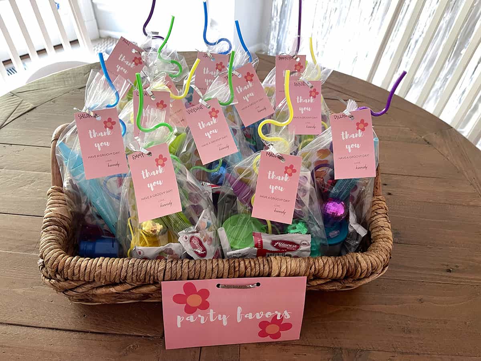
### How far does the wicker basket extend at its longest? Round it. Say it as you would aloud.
thirty-nine centimetres

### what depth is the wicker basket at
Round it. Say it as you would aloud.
fifty-nine centimetres

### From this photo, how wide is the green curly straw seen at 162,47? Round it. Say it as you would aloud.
four centimetres

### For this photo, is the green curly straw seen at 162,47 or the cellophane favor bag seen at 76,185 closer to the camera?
the cellophane favor bag

